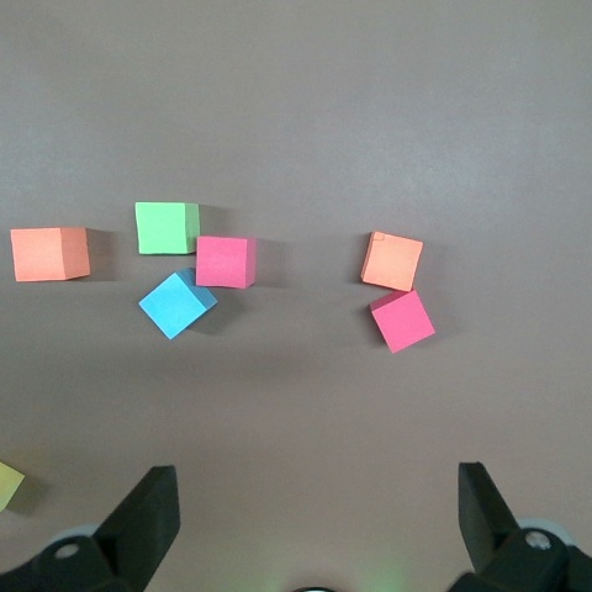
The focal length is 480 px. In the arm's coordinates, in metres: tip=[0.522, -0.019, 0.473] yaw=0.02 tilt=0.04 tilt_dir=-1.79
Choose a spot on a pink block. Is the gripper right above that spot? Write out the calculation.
Pink block: at (401, 317)
Where the gripper would land: (342, 288)
Error right in the picture ≈ 0.072 m
Error up in the picture ≈ -0.029 m
Picture right, in the arm's axes = (cos(yaw), sin(yaw)) = (cos(0.02), sin(0.02)) = (1.000, 0.020)
Picture up, in the arm's axes = (-sin(yaw), cos(yaw)) = (-0.020, 1.000)
Move = error right * picture right + error up * picture up = 0.072 * (1.000, 0.020) + (-0.029) * (-0.020, 1.000) = (0.073, -0.028) m
New position = tip + move = (0.522, -0.019) + (0.073, -0.028) = (0.595, -0.047) m
Distance to move = sqrt(0.073^2 + (-0.028)^2) = 0.078 m
Lined up (within 0.02 m)? 0.078 >= 0.02, so no
